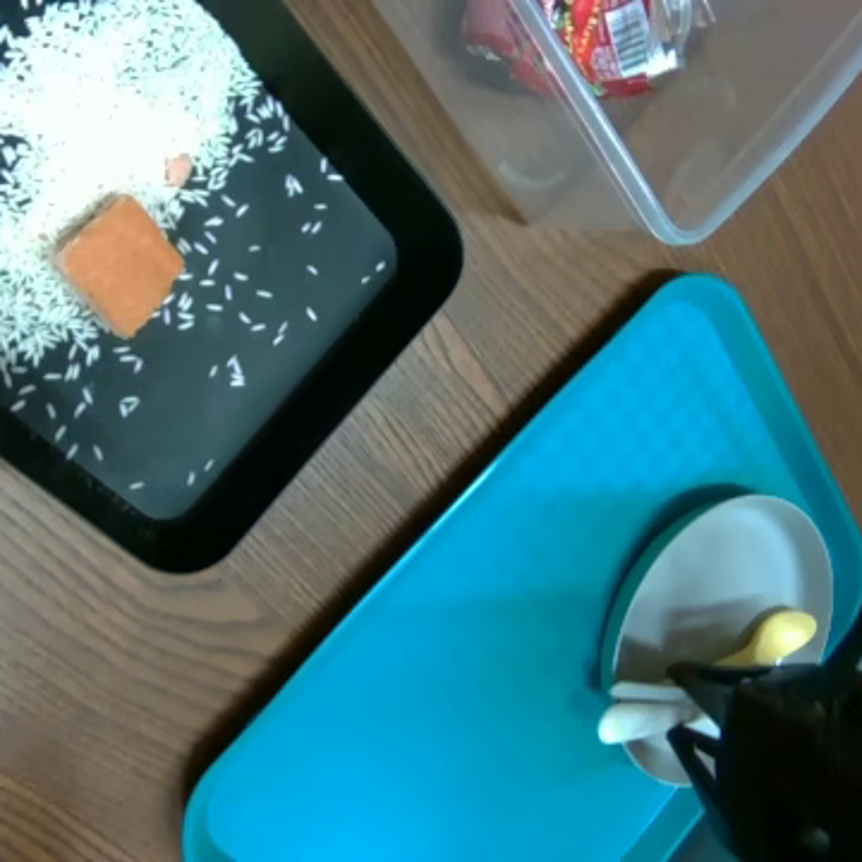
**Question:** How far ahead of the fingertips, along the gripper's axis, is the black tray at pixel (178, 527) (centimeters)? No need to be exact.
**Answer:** 21

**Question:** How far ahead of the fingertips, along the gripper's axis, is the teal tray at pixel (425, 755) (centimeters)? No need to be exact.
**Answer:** 23

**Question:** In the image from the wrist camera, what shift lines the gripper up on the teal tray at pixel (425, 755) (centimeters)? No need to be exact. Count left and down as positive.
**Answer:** (-4, 27)

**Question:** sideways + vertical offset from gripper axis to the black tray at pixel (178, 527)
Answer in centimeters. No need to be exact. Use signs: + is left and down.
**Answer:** (8, 11)

